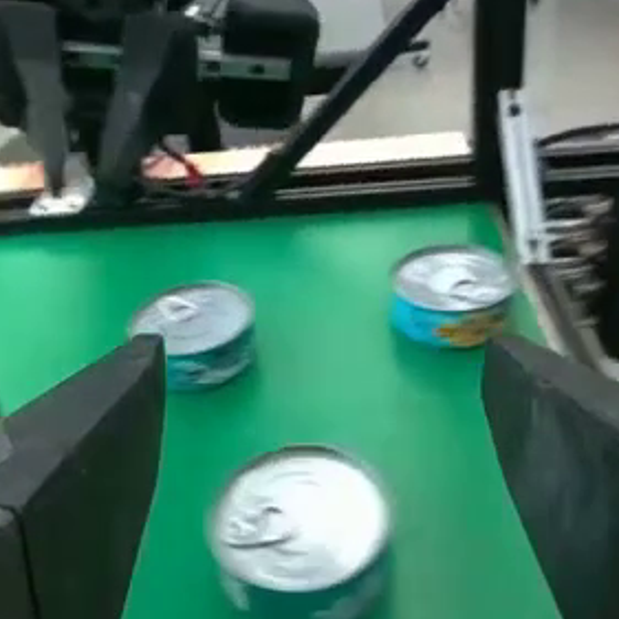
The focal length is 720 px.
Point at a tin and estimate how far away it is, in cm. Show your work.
Position in the image: (454, 285)
Edges: (395, 296), (509, 296)
Size in the image = 509 - 395 = 114 px
Real size ≈ 7.4 cm
Depth = focal length * real size / size in the image = 720 * 7.4 / 114 = 46.7 cm
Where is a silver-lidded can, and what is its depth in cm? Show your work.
Position in the image: (302, 514)
Edges: (208, 535), (388, 535)
Size in the image = 388 - 208 = 180 px
Real size ≈ 8.3 cm
Depth = focal length * real size / size in the image = 720 * 8.3 / 180 = 33.2 cm
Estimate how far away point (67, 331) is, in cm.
54.5
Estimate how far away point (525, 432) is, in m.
0.091
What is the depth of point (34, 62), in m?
0.268
